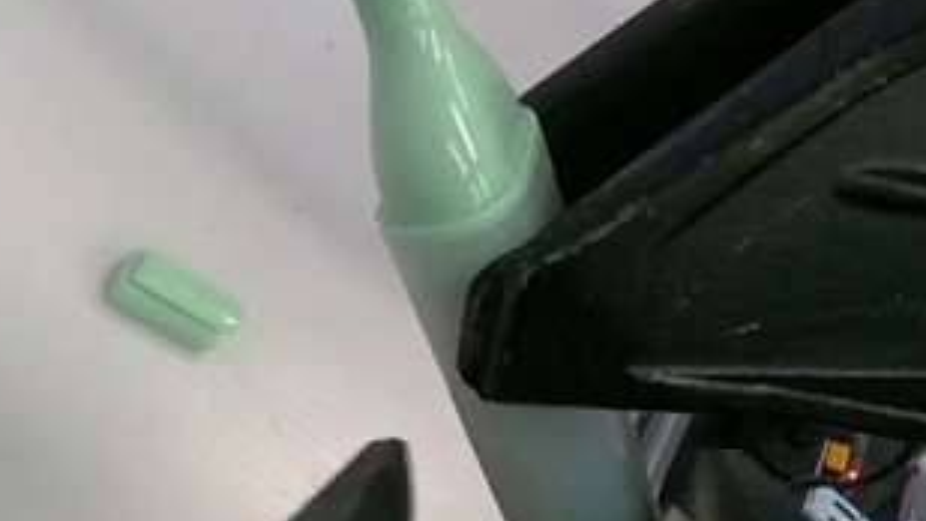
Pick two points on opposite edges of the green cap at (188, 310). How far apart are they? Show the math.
Real span: about 4.7 cm
Edge pixels: (113, 267), (230, 334)
Apparent span = sqrt((230 - 113)^2 + (334 - 267)^2) = 135 px
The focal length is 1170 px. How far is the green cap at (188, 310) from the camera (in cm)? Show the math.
Depth = focal length * real span / apparent span = 1170 * 4.7 / 135 = 40.7 cm
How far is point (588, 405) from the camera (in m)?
0.11
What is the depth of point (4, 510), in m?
0.37
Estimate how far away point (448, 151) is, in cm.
10.0
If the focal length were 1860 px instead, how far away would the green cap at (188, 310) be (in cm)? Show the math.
Depth = focal length * real span / apparent span = 1860 * 4.7 / 135 = 64.8 cm
